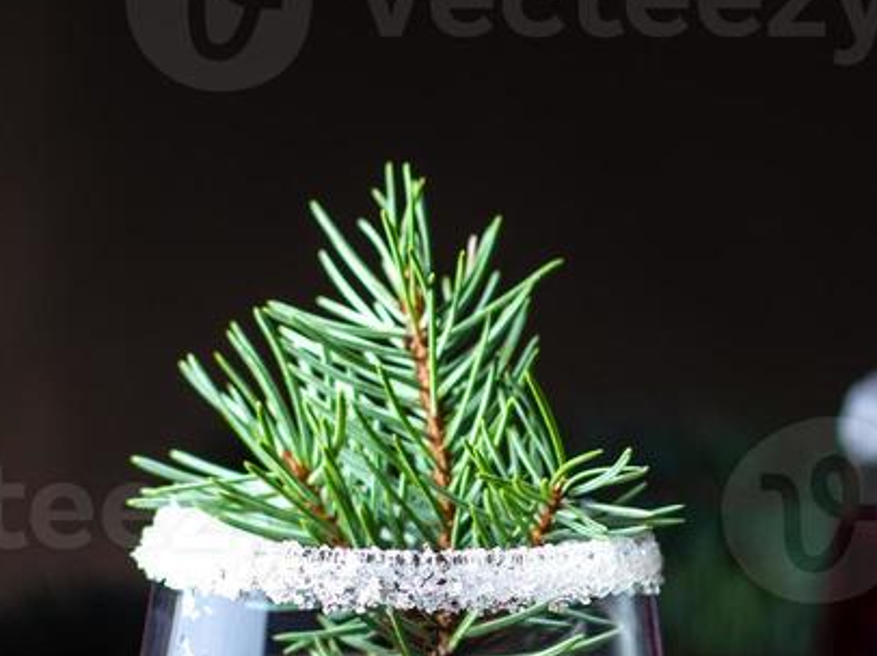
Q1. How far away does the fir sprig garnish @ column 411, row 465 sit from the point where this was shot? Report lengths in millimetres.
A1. Roughly 547 millimetres

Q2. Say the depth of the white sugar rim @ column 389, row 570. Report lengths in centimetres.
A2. Roughly 52 centimetres

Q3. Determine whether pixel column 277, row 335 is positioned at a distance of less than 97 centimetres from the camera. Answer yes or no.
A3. Yes

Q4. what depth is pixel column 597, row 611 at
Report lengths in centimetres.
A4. Roughly 54 centimetres

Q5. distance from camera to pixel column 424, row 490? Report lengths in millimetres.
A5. Roughly 546 millimetres

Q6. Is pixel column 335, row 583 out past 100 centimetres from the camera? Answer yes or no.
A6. No

